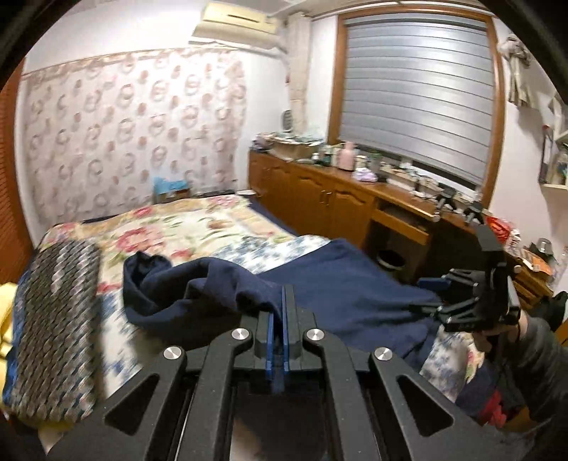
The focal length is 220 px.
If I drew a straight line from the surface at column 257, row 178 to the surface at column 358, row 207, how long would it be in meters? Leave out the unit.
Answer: 1.16
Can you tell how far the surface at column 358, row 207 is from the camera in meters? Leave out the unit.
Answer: 1.36
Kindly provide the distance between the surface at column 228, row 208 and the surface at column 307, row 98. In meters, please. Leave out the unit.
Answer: 1.48
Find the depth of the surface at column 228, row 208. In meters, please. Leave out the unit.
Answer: 1.30
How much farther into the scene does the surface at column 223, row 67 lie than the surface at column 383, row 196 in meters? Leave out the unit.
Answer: 0.36
